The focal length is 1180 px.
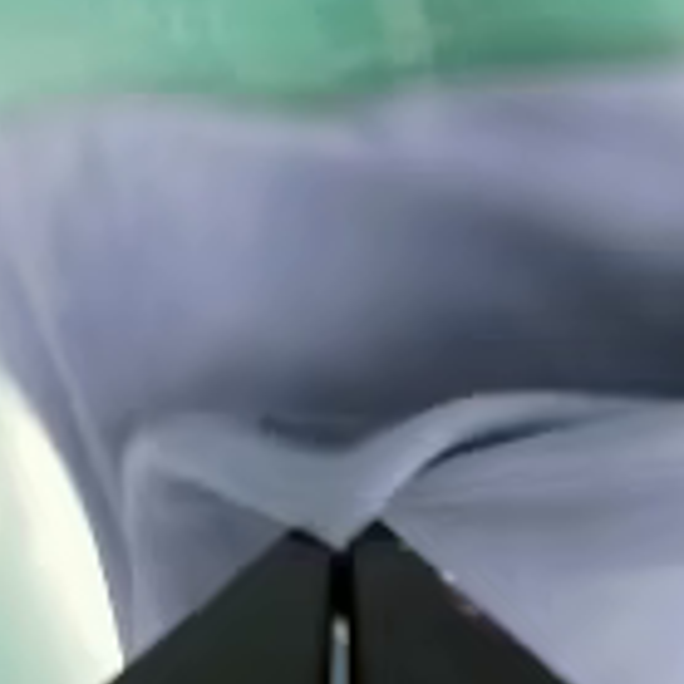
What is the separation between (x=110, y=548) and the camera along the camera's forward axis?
25.3 cm

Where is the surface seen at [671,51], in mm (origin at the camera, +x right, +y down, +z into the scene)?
(71, -63, 255)

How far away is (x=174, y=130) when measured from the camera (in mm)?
246

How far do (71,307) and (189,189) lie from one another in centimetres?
3.5

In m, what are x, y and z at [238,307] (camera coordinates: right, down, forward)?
(-0.022, -0.007, 0.247)

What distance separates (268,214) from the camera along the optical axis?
9.68 inches

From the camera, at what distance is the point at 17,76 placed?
252 millimetres

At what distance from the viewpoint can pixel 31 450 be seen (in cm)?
25.5

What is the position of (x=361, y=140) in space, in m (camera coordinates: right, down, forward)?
(0.004, -0.042, 0.246)

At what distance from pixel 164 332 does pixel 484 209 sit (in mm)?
71

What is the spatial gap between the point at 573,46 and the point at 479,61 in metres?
0.020

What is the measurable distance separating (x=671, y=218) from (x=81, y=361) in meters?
0.128

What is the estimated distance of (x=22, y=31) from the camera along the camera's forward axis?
0.252 metres

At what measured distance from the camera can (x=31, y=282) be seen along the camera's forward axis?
0.814ft

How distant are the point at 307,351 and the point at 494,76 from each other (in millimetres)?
71

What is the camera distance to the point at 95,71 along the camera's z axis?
252mm

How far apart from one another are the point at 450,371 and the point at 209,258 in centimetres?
5.6

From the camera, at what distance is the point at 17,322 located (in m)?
0.250
